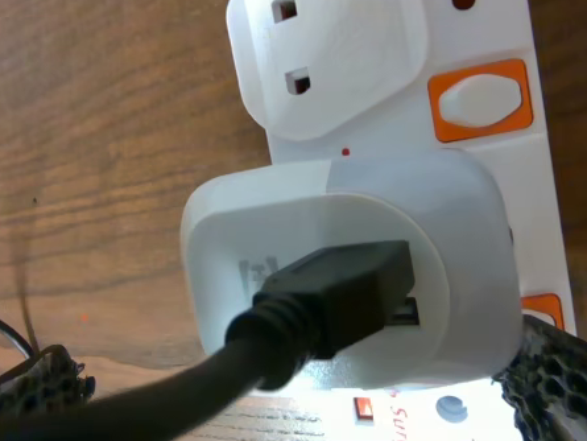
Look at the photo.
[request] With zero at the image's left edge, would a horizontal ruler reading at the orange switch @ (455,86) exceed one at the white adapter @ (271,213)?
[reply] Yes.
[request] To move the orange switch @ (455,86) closer to the middle of the picture, which way would it have to go, left or right?
[reply] Left.
